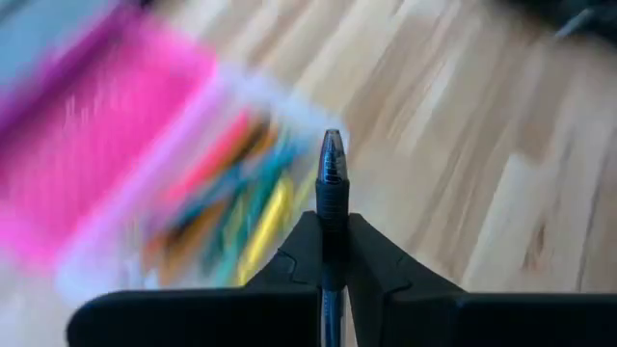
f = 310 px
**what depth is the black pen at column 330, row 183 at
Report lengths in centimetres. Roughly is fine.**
about 10 cm

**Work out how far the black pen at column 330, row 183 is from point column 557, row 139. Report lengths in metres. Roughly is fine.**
about 0.34 m

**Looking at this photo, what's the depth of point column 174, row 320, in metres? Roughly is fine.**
about 0.03 m

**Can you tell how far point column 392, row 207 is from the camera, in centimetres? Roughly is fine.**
about 28 cm

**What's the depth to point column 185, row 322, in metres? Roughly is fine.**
about 0.03 m

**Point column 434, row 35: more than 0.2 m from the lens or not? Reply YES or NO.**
YES

